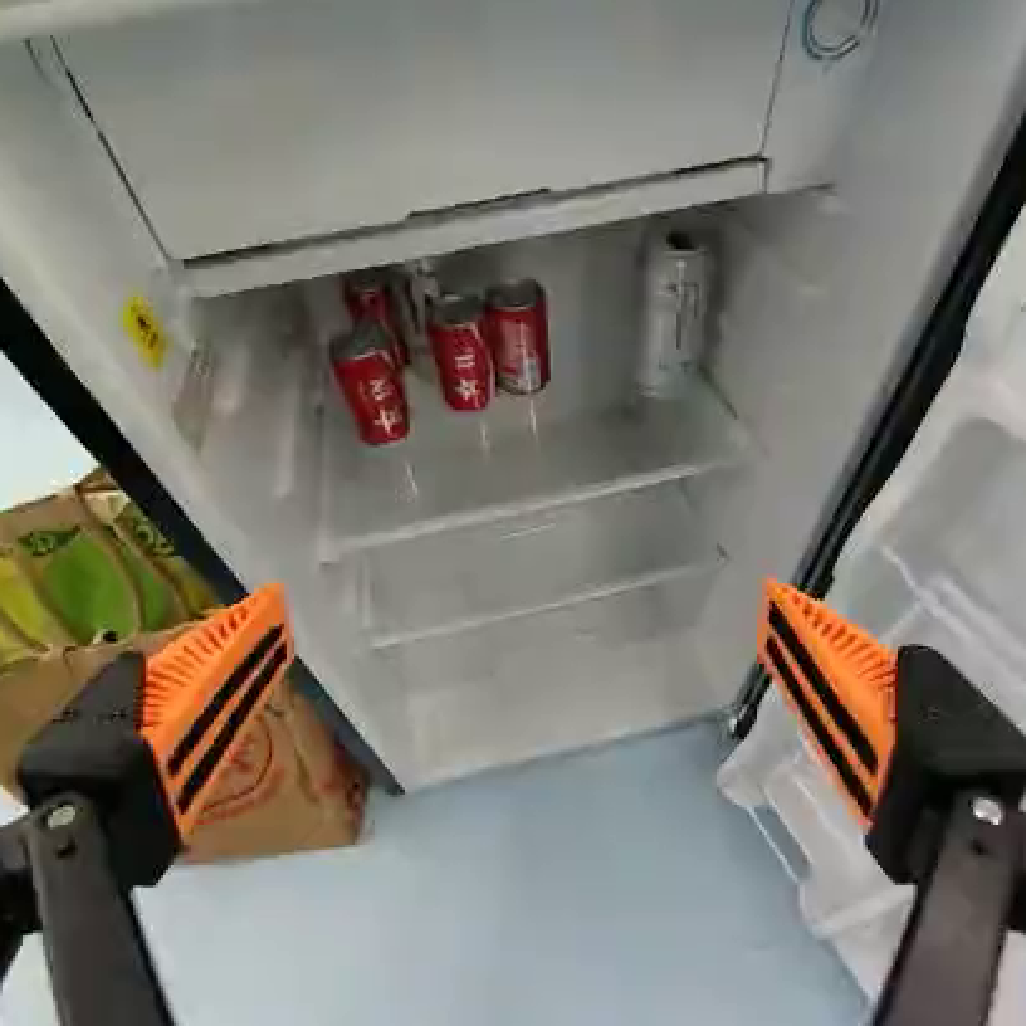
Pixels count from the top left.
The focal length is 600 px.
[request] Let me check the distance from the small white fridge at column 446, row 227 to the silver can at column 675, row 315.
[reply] roughly 24.9 centimetres
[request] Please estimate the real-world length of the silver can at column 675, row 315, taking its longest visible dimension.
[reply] roughly 14.6 centimetres
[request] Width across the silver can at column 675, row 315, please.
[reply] roughly 5.3 centimetres
